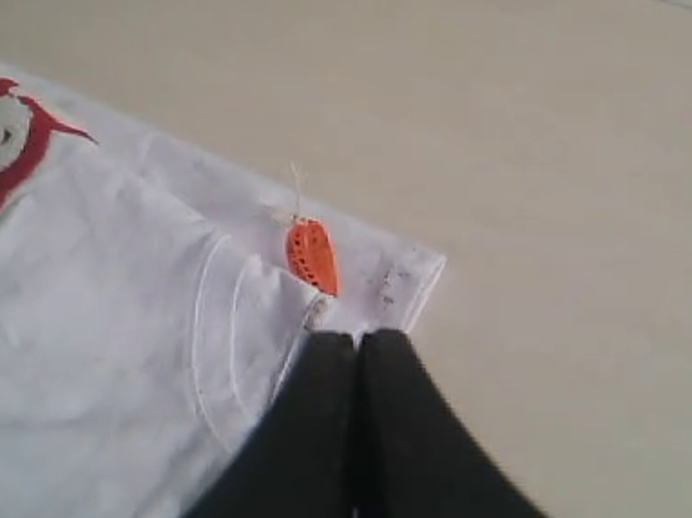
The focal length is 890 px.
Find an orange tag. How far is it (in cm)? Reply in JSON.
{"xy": [310, 256], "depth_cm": 42.6}
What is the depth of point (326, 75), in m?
0.509
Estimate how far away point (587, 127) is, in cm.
49.1
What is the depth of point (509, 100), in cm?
50.0
